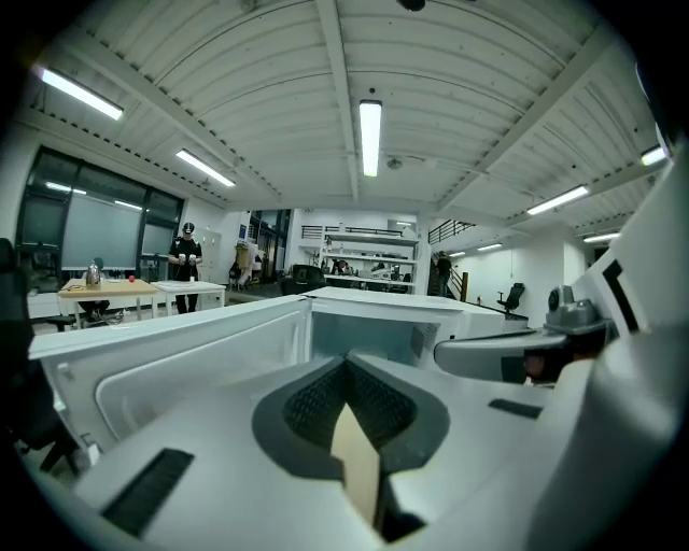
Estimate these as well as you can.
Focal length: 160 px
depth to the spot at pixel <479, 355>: 8.9 cm
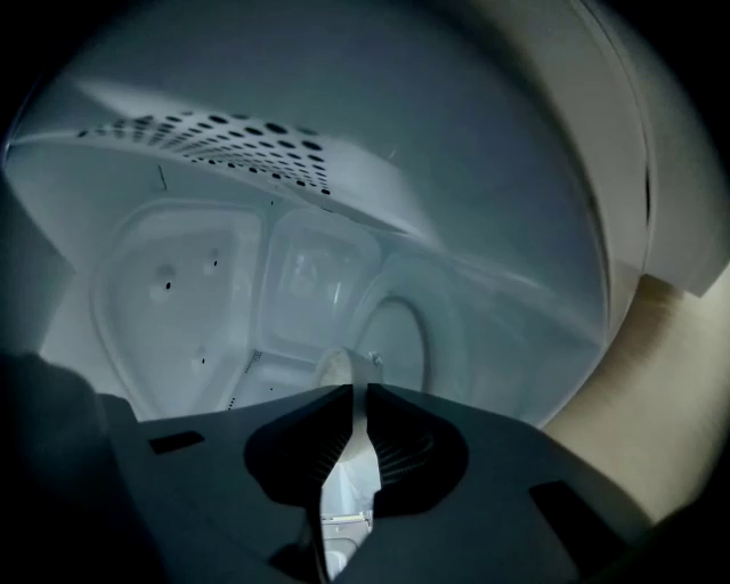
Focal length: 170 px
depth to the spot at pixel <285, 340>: 30.3 cm
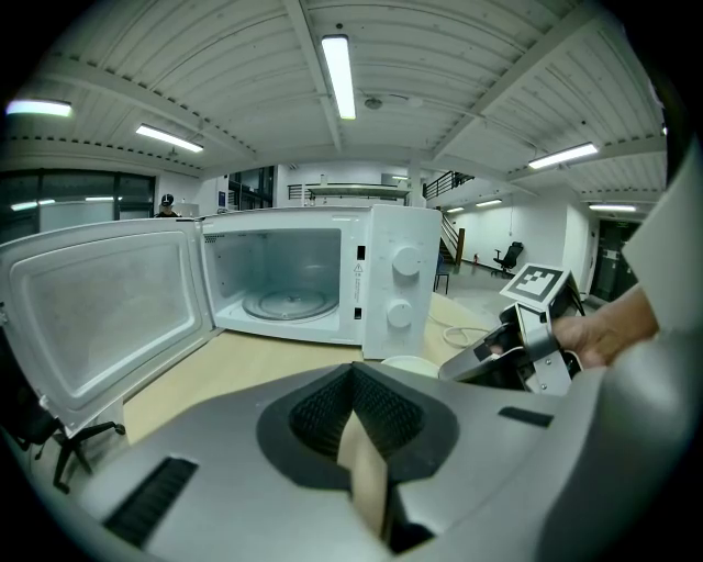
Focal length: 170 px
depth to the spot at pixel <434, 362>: 28.2 cm
